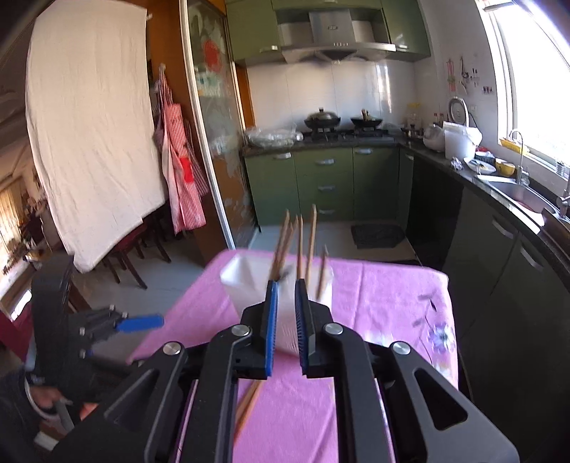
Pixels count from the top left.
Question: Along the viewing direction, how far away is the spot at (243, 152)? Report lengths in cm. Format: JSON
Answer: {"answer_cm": 170.7}

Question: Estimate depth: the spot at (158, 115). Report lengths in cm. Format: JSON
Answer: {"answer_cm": 104.7}

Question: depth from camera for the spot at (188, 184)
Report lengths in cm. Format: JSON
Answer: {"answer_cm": 119.9}

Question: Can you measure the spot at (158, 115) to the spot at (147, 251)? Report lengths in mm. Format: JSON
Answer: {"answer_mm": 1618}

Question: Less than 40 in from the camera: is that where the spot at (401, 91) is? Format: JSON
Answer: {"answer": false}

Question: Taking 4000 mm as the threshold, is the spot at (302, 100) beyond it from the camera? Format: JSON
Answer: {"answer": false}

